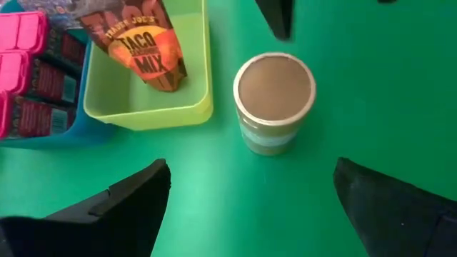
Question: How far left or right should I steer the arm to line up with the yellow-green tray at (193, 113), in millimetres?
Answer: Close to 49 millimetres left.

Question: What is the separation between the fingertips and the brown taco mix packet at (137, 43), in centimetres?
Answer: 19.1 centimetres.

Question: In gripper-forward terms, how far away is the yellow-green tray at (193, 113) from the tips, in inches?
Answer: Roughly 5.3 inches ahead of the tips.

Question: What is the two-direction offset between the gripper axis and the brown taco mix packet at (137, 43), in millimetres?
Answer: Move the gripper 104 millimetres left and 59 millimetres up.

